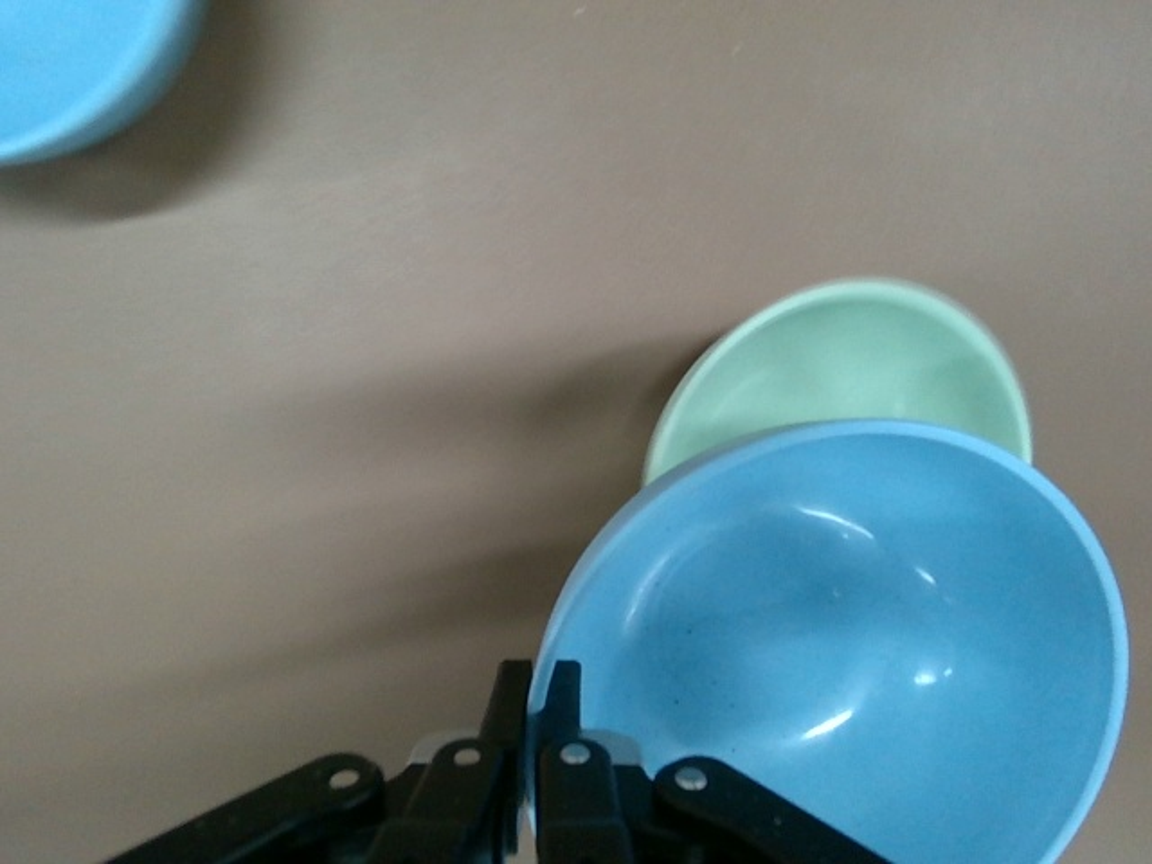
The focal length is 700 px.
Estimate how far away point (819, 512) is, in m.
0.181
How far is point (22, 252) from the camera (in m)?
0.218
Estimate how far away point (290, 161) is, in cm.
22.7
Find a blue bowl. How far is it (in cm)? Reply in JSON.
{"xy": [866, 612], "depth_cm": 19.2}
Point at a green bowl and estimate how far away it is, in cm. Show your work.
Pixel: (854, 350)
Edges: (679, 384), (1010, 366)
Size in the image = √((1010 - 679)² + (384 - 366)²) = 331 px
True size ≈ 12.1 cm
Depth = focal length · true size / size in the image = 700 · 12.1 / 331 = 25.6 cm
